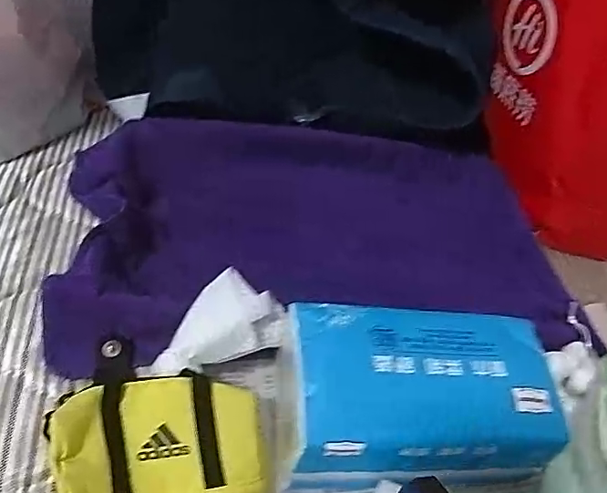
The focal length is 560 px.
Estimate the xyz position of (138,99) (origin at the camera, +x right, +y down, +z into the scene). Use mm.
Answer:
(-138, -132, 466)

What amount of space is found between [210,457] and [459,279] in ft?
0.811

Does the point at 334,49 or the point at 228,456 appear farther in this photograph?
the point at 334,49

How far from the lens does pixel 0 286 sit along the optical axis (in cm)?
34.0

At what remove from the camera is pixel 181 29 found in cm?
48.5

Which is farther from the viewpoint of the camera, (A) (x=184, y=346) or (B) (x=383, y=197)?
(B) (x=383, y=197)

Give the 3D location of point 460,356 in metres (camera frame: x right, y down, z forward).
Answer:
(0.086, 0.056, 0.289)

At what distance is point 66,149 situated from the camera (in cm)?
46.7

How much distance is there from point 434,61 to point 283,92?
0.139 m

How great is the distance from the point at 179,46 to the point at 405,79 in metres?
0.209

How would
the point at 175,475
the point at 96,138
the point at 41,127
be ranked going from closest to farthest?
the point at 175,475
the point at 41,127
the point at 96,138

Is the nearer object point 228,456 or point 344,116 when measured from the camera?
point 228,456

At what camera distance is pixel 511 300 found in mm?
406

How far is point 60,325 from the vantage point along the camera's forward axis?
0.295 metres

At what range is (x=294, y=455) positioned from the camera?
252mm

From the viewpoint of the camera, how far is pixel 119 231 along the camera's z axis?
1.132ft

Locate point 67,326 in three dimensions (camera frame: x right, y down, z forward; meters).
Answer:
(-0.133, 0.045, 0.295)

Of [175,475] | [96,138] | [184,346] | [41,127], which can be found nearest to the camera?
[175,475]

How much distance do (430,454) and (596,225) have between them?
32.3cm

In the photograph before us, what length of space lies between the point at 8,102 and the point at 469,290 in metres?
0.390

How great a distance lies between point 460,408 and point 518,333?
7.5 centimetres

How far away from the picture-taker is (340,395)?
25.9 centimetres

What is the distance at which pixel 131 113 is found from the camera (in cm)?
46.7
